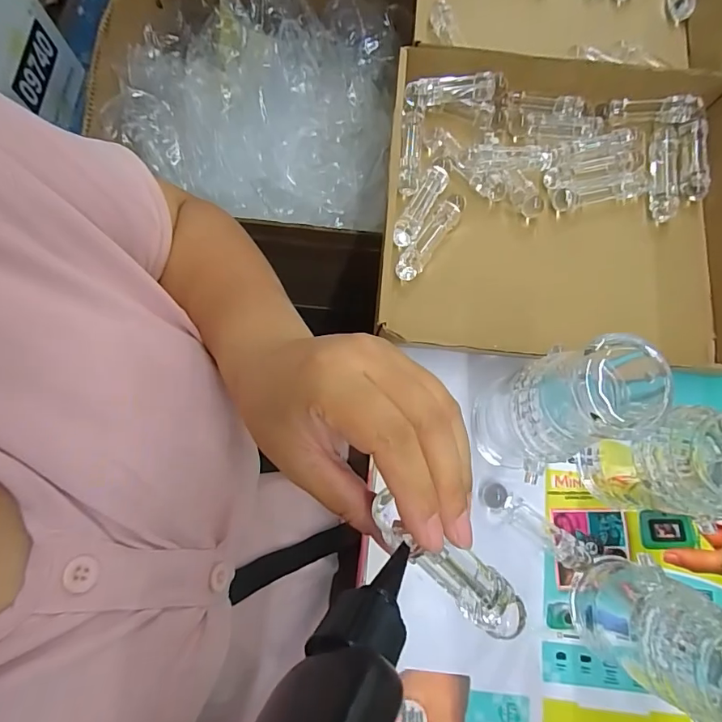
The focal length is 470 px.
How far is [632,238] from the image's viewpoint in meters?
0.448

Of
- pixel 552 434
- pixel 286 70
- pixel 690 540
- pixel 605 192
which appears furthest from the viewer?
pixel 286 70

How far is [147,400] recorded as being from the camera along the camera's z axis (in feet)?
0.787

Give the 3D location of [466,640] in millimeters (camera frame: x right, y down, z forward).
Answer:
(82, 218, 363)

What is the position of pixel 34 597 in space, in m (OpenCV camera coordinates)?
(-0.137, 0.099, 0.195)

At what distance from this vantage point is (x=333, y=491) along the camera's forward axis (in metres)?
0.198

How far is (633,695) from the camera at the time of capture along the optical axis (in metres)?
0.354

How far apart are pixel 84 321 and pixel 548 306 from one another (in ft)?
1.295

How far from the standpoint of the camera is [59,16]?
4.542ft

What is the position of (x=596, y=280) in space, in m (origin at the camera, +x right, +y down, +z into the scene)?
(0.229, -0.078, 0.454)

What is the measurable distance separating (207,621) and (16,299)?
189mm

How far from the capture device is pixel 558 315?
456 millimetres

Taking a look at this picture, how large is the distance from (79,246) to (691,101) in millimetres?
528

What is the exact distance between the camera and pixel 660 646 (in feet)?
0.883

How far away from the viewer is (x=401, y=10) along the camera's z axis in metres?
0.682

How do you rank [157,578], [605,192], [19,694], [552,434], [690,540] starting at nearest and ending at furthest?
1. [19,694]
2. [157,578]
3. [552,434]
4. [690,540]
5. [605,192]

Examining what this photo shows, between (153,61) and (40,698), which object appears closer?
(40,698)

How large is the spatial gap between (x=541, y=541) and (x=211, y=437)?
0.899 ft

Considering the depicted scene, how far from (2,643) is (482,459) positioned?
0.326 meters

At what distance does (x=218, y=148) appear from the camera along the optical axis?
63.2cm

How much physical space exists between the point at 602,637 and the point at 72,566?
376 mm

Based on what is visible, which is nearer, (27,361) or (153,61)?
(27,361)

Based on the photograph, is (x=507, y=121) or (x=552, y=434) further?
(x=507, y=121)
